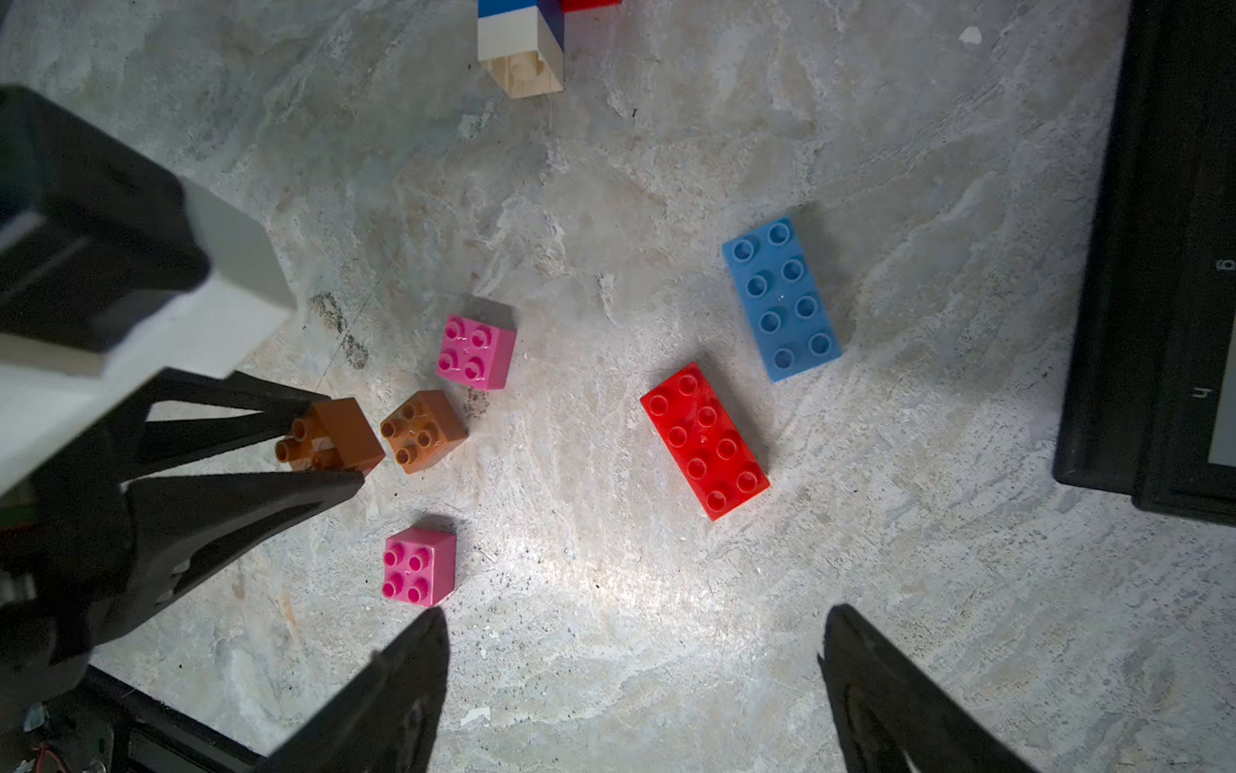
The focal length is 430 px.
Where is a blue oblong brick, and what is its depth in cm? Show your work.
Position in the image: (783, 296)
Edges: (753, 230), (808, 369)
Size in pixels = √((808 − 753)² + (369 − 230)²) = 149 px
True size ≈ 6.1 cm
Depth = focal length × true size / size in pixels = 430 × 6.1 / 149 = 17.6 cm
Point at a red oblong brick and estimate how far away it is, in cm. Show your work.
Position in the image: (702, 440)
Edges: (674, 459), (733, 424)
Size in pixels = √((733 − 674)² + (459 − 424)²) = 69 px
True size ≈ 3.1 cm
Depth = focal length × true size / size in pixels = 430 × 3.1 / 69 = 19.3 cm
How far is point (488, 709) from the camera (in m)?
0.249
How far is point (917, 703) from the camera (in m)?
0.067
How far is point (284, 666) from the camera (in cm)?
27.9
